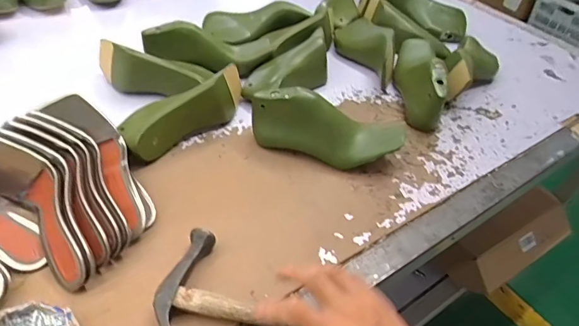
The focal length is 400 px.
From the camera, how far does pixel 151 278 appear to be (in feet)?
1.42

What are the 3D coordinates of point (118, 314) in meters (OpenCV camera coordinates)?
(-0.169, 0.150, 0.400)

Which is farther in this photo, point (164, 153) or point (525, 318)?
point (525, 318)

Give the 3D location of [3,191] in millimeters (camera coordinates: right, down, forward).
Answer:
(-341, 34, 482)

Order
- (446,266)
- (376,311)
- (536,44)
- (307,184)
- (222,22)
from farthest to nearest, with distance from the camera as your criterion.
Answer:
1. (536,44)
2. (446,266)
3. (222,22)
4. (307,184)
5. (376,311)

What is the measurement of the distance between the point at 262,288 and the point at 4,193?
331 mm

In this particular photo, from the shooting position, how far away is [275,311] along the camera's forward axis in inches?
12.95

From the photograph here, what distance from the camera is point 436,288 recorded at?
2.904 ft

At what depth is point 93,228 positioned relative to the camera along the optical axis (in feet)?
1.40

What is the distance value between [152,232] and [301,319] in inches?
9.34

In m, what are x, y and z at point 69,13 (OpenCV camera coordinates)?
(-0.485, -0.329, 0.894)

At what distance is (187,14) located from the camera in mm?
993

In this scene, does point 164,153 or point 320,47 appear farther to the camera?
point 320,47

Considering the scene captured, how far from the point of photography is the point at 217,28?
2.595 feet

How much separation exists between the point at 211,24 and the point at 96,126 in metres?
0.37

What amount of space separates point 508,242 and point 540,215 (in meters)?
0.13

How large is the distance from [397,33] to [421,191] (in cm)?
44.1

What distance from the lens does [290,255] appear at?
0.47 metres

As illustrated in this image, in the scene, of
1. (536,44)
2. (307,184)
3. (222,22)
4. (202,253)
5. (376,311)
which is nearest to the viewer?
(376,311)

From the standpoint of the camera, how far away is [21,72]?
717 millimetres

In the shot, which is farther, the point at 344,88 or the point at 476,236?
the point at 476,236

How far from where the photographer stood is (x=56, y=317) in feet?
1.24

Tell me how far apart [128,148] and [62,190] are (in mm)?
109
